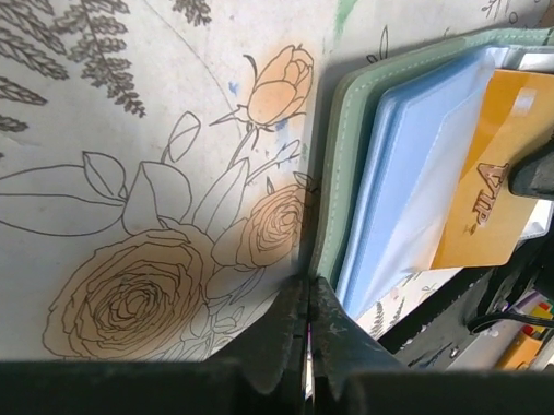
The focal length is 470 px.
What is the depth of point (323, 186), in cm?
12.6
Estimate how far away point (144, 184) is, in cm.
9.0
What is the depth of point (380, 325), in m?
0.235
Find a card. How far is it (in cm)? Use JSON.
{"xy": [531, 104], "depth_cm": 16.9}
